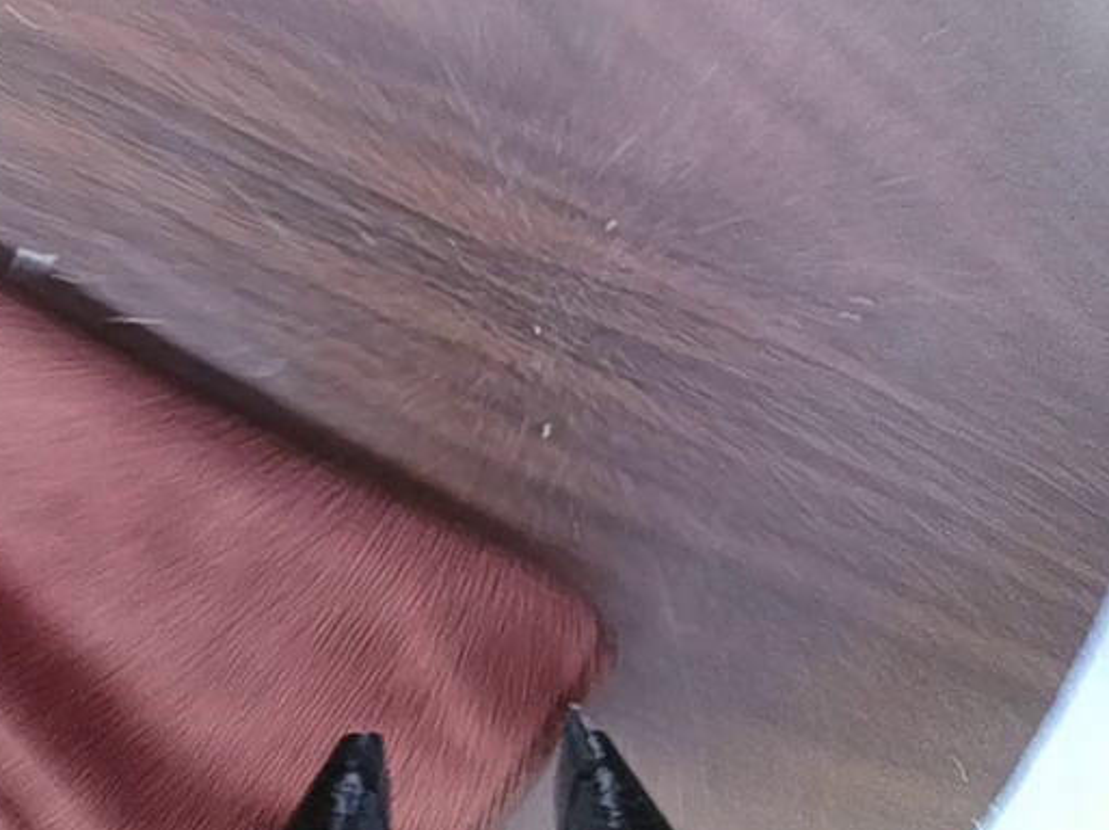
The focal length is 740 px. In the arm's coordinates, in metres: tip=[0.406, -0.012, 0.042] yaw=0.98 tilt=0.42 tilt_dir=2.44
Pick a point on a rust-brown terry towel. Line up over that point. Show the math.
Rust-brown terry towel: at (78, 625)
Going straight down, the gripper lands at: (466, 698)
Error right in the picture ≈ -0.070 m
Error up in the picture ≈ 0.011 m
Picture right, in the arm's axes = (cos(yaw), sin(yaw)) = (cos(0.98), sin(0.98)) = (0.557, 0.830)
Picture up, in the arm's axes = (-sin(yaw), cos(yaw)) = (-0.830, 0.557)
Move = error right × picture right + error up × picture up = -0.070 × (0.557, 0.830) + 0.011 × (-0.830, 0.557) = (-0.048, -0.052) m
Goal = tip + move = (0.406, -0.012) + (-0.048, -0.052) = (0.358, -0.064) m
Length of the move = √((-0.048)² + (-0.052)²) = 0.071 m
Lined up already (within 0.02 m)? 0.071 ≥ 0.02, so no
